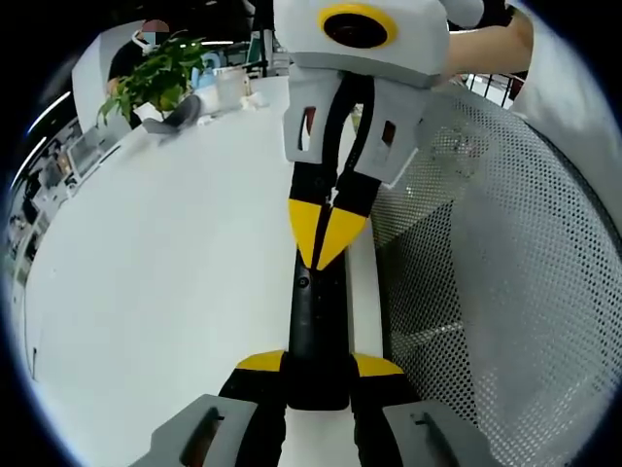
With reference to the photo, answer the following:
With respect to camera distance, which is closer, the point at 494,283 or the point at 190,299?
the point at 494,283

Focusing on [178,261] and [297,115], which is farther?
[178,261]

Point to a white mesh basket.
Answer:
(505, 293)

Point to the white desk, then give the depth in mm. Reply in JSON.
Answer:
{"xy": [165, 281], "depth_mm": 150}

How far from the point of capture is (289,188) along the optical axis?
225mm

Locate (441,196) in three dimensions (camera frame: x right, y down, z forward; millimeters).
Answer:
(123, -58, 182)

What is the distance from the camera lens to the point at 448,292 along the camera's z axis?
147 millimetres

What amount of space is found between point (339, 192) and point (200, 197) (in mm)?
194

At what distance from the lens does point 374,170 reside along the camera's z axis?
104 mm

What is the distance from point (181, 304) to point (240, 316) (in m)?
0.058

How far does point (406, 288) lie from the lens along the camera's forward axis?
17.2cm

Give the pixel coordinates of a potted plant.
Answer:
(155,73)

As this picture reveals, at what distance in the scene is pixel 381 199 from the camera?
0.225 m

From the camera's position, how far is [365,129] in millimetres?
98

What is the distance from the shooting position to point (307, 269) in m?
0.153

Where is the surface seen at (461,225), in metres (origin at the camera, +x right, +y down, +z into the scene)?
(0.127, -0.025, 0.157)

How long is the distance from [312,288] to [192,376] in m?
0.115

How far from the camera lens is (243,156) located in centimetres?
27.3

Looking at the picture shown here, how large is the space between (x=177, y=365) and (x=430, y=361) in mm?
198

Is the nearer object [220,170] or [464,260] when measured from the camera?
[464,260]
